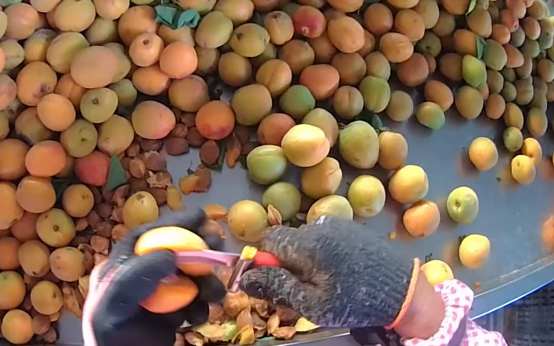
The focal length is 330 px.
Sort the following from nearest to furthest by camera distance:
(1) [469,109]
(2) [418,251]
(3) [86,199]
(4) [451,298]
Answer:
(4) [451,298] < (3) [86,199] < (2) [418,251] < (1) [469,109]

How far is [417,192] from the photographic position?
1.166ft

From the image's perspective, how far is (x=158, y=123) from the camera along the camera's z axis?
356mm

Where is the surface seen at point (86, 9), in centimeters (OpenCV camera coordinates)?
(-20.7, -19.9, 29.9)

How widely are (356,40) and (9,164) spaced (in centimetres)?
44.5

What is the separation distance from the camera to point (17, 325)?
247mm

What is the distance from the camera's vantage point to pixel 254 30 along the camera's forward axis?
37.0cm

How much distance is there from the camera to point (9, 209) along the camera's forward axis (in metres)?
0.27

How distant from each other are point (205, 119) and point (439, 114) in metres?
0.32

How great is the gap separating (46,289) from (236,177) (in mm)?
260

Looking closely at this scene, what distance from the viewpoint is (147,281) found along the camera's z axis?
18.0 cm

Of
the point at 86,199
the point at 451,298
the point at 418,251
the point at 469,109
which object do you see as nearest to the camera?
the point at 451,298

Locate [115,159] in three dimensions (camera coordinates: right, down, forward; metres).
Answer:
(-0.185, -0.018, 0.345)

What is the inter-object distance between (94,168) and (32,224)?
0.339ft

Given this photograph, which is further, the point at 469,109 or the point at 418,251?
the point at 469,109

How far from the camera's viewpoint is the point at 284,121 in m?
0.38

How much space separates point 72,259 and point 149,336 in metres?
0.16

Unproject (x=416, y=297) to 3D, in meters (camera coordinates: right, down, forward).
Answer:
(0.103, 0.083, 0.206)

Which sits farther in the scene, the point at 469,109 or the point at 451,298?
the point at 469,109

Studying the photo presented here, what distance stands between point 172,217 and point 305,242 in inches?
4.14

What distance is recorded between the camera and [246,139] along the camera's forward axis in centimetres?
39.5

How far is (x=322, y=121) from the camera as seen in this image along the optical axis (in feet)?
1.22

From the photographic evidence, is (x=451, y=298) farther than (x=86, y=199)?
No
